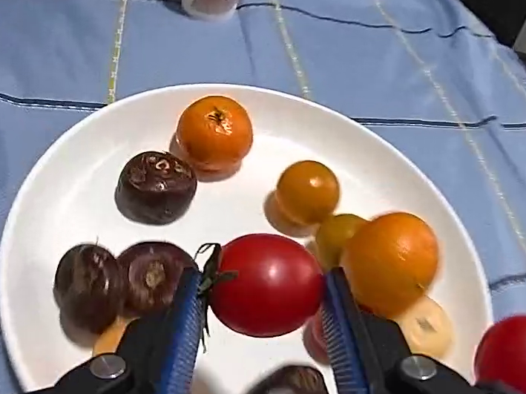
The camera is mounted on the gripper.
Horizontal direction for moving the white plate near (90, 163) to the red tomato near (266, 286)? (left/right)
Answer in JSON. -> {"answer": "right"}
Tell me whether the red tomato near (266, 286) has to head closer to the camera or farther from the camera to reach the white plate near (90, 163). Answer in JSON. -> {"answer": "farther"}
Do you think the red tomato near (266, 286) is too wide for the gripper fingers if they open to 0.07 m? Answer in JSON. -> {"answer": false}
